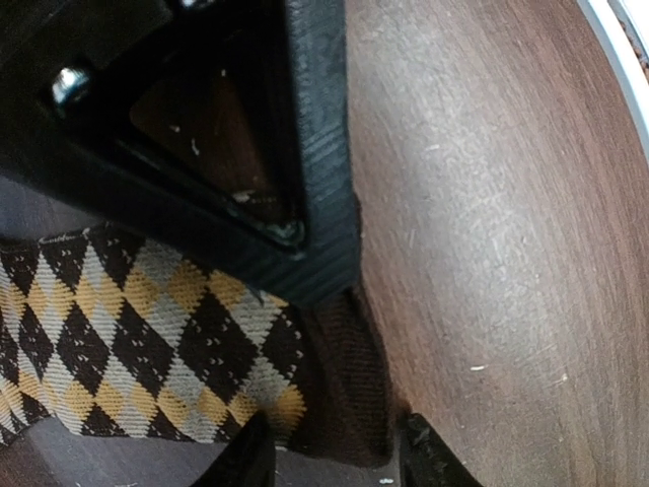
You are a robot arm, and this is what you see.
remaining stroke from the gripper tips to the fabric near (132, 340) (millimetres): 12
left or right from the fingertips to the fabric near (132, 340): left
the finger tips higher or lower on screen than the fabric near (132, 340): lower
